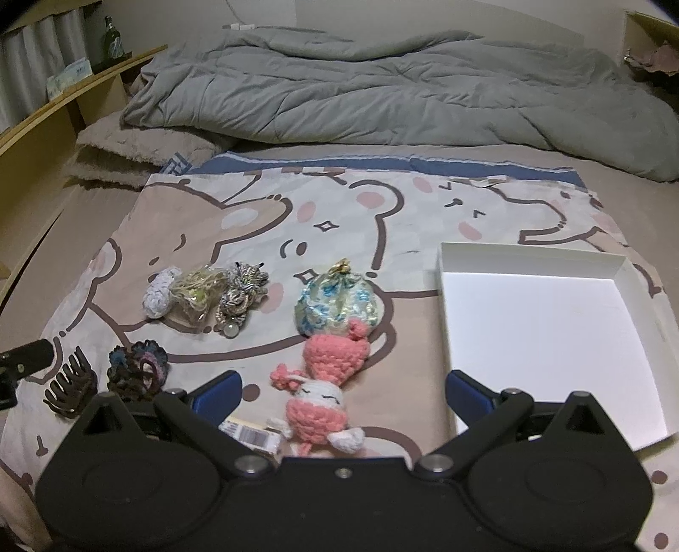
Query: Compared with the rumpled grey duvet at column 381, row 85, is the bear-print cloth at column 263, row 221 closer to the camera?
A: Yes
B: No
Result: A
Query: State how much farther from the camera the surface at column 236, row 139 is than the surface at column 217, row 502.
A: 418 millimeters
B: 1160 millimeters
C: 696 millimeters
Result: C
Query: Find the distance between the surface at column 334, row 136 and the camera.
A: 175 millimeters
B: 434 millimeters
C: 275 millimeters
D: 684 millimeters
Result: D
